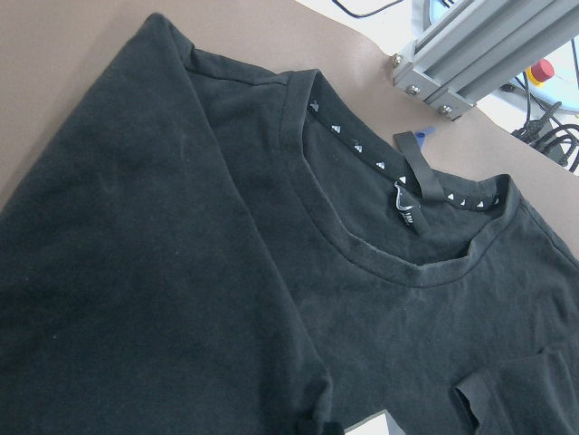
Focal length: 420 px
Operator: Next, the distance between the spot at (266, 385) and the spot at (156, 90). Give it in cm. Round it.
Robot: 17
Operator: Distance, the spot at (325, 169) to the spot at (285, 328), in cm? Round it.
Robot: 11
Operator: Check: the spot at (247, 329) nearer than 10 cm to camera?
Robot: no
Operator: Compared with the spot at (325, 169), is the spot at (156, 90) farther from the camera?
Robot: no
